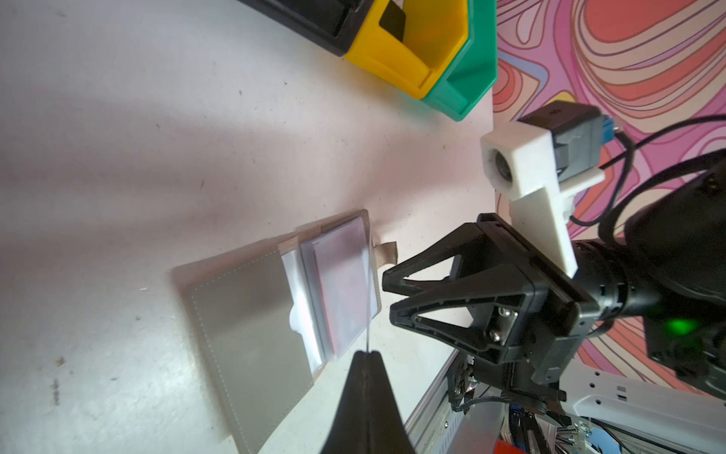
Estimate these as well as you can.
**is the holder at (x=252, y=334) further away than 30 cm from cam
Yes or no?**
no

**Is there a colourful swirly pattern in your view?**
Yes, on the right.

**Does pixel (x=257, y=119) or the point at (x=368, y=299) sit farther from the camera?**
point at (x=368, y=299)

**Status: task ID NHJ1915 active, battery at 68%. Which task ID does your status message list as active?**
The active task ID is NHJ1915.

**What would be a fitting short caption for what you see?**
Robot arm beside an open wallet-like case

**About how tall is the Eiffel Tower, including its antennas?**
The Eiffel Tower is about 330 metres tall.

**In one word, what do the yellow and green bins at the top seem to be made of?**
Plastic

